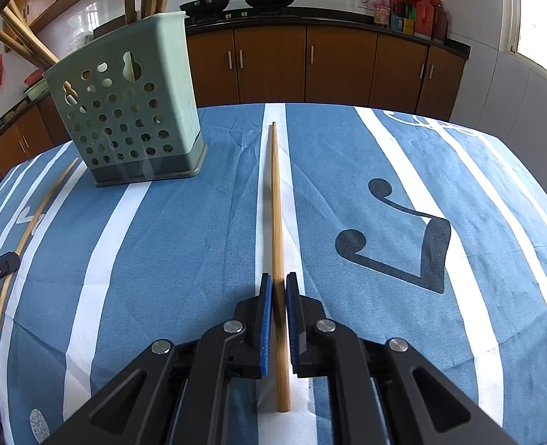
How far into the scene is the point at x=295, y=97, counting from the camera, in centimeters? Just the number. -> 124.0
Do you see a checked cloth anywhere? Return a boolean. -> false
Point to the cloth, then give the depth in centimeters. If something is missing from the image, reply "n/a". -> x=392, y=233, 15.5 centimeters
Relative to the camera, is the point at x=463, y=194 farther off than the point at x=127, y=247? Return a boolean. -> true
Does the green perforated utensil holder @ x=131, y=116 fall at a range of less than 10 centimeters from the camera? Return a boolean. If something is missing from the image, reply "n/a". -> false
